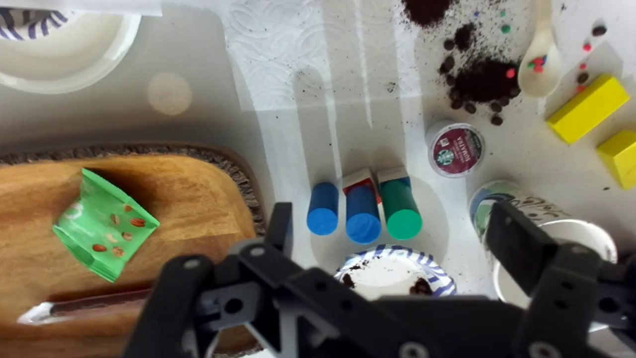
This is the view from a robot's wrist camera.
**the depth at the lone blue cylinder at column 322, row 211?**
32.7 centimeters

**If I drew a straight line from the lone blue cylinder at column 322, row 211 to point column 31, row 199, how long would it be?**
31.7 centimeters

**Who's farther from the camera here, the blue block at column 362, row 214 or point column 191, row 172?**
Point column 191, row 172

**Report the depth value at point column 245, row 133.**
36.7 centimeters

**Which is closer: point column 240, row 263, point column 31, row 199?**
Point column 240, row 263

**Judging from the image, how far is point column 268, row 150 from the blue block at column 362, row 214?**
13.3 centimeters

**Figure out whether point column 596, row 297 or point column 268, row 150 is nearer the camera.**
Point column 596, row 297

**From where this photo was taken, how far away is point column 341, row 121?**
35.6 centimeters

